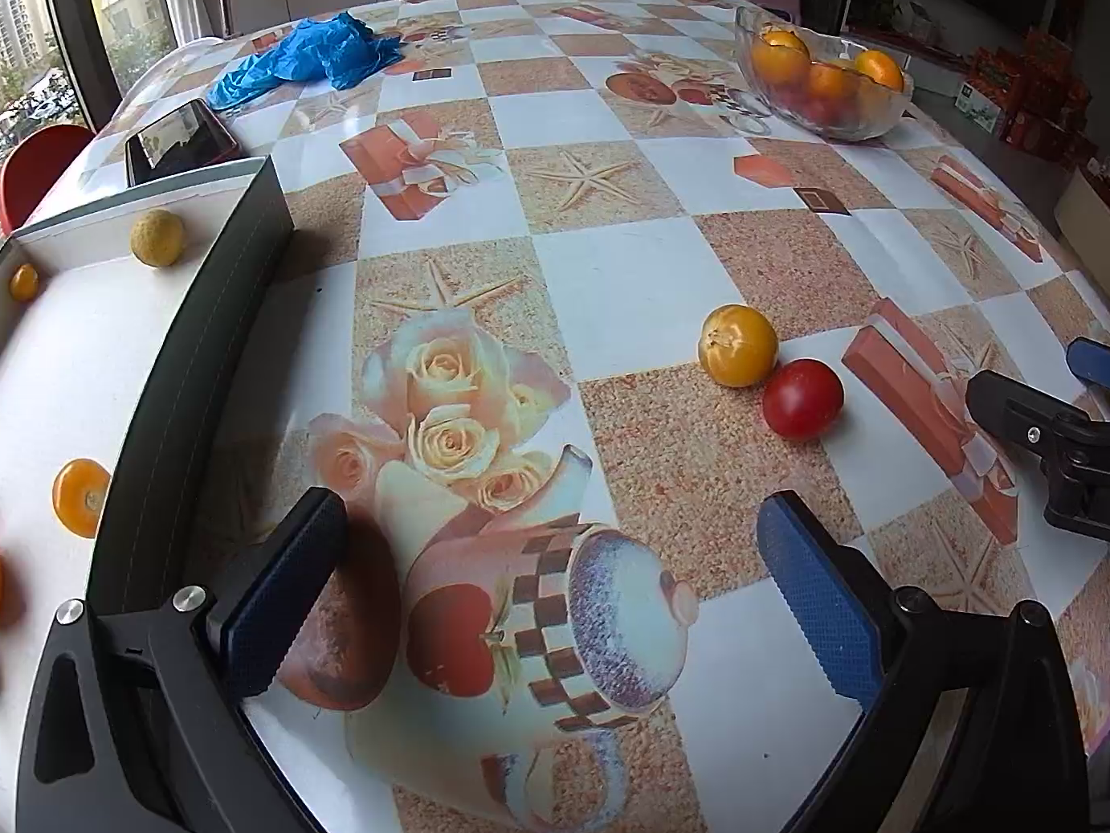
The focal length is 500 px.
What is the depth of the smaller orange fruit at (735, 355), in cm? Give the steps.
Actual span ≈ 2.2 cm
Endpoints: (729, 385), (747, 306)
Span in the image = √((747 - 729)² + (385 - 306)²) = 81 px
Depth = focal length × actual span / span in the image = 500 × 2.2 / 81 = 13.6 cm
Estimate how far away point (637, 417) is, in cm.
13.0
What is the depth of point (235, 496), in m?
0.11
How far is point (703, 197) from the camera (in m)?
0.20
